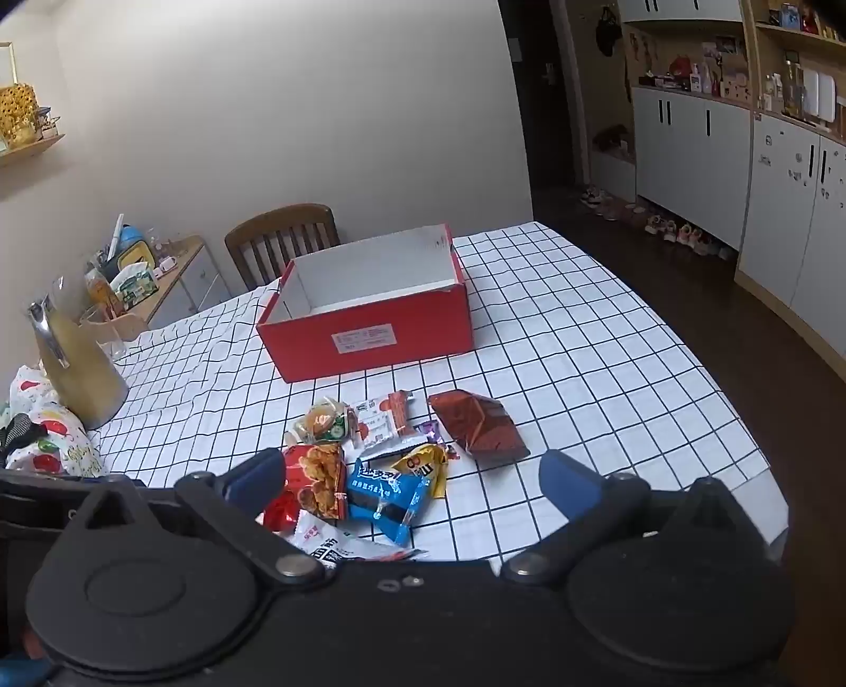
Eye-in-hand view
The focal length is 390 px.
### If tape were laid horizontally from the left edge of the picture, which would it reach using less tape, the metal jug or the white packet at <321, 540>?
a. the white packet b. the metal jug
b. the metal jug

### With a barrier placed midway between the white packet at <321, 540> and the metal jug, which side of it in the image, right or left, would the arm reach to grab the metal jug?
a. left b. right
a. left

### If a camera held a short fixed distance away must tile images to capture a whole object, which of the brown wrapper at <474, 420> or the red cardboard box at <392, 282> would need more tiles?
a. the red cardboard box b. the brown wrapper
a. the red cardboard box

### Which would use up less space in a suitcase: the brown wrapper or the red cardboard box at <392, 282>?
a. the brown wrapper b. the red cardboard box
a. the brown wrapper

